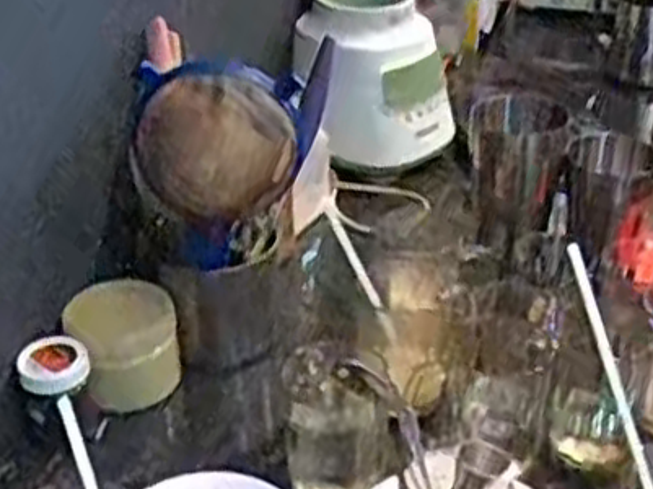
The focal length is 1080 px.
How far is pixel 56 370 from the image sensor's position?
84.0 centimetres

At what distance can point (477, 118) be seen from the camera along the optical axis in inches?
40.68

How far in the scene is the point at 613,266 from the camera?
0.974 meters

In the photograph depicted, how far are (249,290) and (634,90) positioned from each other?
0.780 m

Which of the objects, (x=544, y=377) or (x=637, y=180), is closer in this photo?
(x=544, y=377)

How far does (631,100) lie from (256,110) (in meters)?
0.853

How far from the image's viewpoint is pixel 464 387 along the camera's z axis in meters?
0.811

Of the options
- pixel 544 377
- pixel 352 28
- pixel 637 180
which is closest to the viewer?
pixel 544 377

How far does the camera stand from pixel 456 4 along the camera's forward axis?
144.2cm

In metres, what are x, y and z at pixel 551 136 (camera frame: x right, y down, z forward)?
(0.197, -0.095, 0.947)

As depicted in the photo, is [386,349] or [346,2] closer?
[386,349]

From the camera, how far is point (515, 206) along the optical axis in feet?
3.314

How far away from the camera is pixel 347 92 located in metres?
1.186

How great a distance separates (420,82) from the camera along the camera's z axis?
3.887 feet

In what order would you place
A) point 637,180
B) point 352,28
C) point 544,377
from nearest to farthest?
1. point 544,377
2. point 637,180
3. point 352,28

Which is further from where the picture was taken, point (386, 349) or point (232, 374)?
point (232, 374)

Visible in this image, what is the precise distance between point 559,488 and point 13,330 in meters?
0.443

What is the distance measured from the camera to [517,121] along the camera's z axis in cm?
95.7

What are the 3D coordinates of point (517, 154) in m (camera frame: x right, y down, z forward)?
(0.172, -0.082, 0.975)

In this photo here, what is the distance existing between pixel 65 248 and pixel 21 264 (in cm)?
4.0

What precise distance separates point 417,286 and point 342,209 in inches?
10.67

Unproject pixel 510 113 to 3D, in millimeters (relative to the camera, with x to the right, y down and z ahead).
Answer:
(165, -117, 966)

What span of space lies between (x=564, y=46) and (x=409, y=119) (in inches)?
19.06
